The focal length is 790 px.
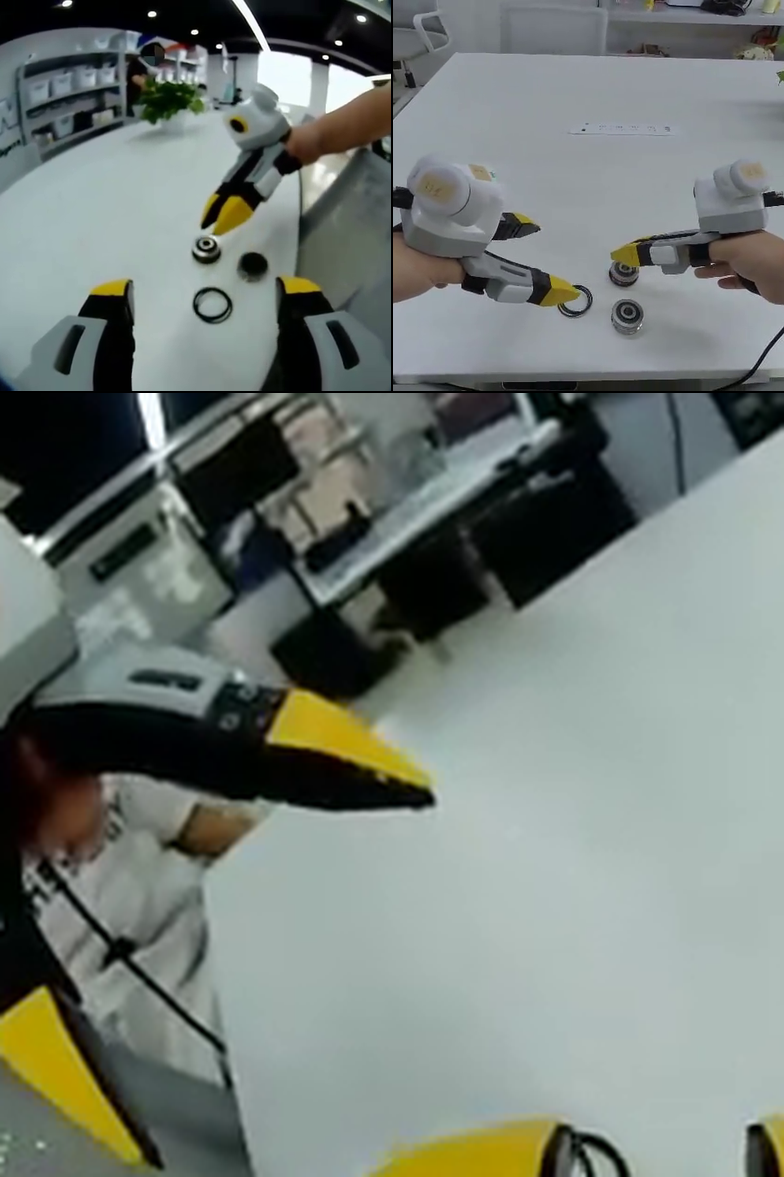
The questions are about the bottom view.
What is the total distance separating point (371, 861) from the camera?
1.421 ft

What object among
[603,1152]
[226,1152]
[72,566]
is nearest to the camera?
[603,1152]

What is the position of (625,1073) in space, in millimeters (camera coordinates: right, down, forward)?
(63, 85, 211)

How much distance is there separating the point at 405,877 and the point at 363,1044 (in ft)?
0.350

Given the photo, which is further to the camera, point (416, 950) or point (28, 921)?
point (416, 950)

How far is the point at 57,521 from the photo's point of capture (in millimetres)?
4507

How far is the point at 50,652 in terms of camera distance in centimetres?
23.2

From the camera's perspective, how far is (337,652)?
11.297 ft

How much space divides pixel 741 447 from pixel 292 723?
204.3 cm

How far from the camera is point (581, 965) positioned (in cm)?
26.1

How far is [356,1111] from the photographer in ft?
0.905

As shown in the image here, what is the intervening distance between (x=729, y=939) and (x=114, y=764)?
199mm

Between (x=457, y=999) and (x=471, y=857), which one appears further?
(x=471, y=857)

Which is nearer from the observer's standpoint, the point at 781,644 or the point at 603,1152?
the point at 603,1152

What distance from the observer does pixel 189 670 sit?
236 millimetres

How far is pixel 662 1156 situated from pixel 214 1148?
0.693 feet

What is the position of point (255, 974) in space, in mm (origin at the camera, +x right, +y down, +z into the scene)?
(-77, 99, 417)

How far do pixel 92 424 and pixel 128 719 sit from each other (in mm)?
4733

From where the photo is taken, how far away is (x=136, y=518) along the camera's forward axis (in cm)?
458.0

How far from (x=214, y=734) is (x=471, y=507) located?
1.764ft

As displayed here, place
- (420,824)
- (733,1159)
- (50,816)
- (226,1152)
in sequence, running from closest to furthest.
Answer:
(733,1159), (50,816), (226,1152), (420,824)

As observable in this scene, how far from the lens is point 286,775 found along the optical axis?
0.215m

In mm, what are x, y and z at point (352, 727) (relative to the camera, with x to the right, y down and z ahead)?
(-11, -15, 214)
